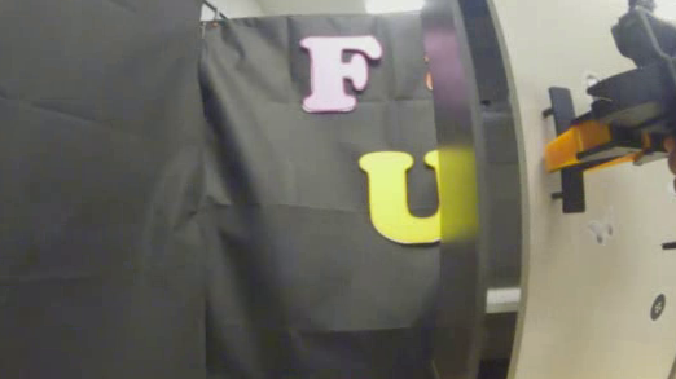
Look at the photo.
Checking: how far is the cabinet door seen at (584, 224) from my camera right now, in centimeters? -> The cabinet door seen at (584, 224) sits about 45.1cm away.
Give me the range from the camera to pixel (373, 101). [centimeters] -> It's roughly 149.5cm from the lens.
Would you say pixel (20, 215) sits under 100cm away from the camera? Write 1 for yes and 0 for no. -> 1
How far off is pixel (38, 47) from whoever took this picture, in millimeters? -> The depth is 679mm.
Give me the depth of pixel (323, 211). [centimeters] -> That's 134.0cm.
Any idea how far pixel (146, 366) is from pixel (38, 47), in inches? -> About 37.9in.
